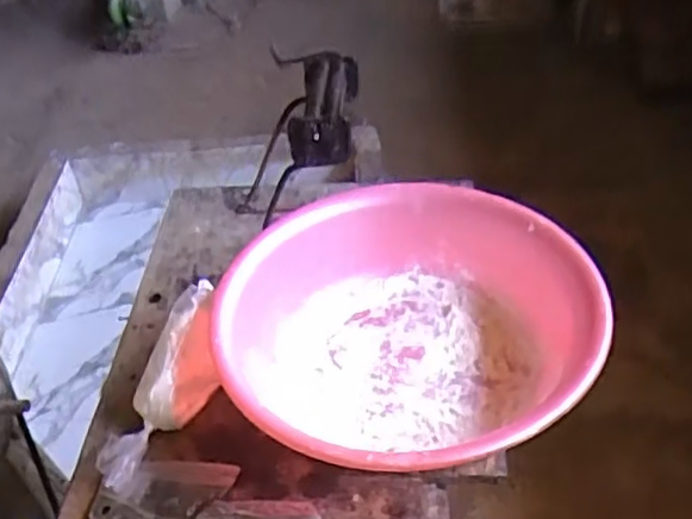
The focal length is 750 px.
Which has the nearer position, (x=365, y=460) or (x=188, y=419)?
(x=365, y=460)

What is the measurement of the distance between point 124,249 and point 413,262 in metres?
1.699

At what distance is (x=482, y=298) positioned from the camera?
95.9 cm

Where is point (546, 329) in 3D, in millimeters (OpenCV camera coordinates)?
(221, 78, 833)

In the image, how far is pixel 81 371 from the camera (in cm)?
209.9

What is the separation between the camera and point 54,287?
2322 millimetres

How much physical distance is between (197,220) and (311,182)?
7.42 inches

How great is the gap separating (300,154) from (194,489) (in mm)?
390

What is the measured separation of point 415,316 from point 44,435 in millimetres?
1329

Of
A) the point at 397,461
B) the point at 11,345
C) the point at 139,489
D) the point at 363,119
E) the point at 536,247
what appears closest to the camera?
the point at 397,461

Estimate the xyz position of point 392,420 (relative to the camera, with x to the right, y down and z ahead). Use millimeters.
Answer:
(52, 181, 832)

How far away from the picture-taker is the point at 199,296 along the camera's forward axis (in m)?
0.872

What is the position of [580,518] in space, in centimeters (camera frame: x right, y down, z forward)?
(51.0, 56.5, 162.0)

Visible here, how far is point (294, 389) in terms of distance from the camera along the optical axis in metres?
0.890

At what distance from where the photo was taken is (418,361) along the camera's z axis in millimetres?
897

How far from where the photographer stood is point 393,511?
0.759m

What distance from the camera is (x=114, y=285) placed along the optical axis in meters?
2.350

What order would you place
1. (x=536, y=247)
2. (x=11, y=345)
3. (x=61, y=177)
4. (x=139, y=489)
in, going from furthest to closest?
(x=61, y=177)
(x=11, y=345)
(x=536, y=247)
(x=139, y=489)

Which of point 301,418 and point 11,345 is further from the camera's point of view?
point 11,345

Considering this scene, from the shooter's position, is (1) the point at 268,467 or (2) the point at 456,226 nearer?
(1) the point at 268,467

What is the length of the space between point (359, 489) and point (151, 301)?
42.1cm

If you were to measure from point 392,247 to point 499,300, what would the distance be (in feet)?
0.506

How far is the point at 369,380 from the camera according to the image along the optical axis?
878 millimetres
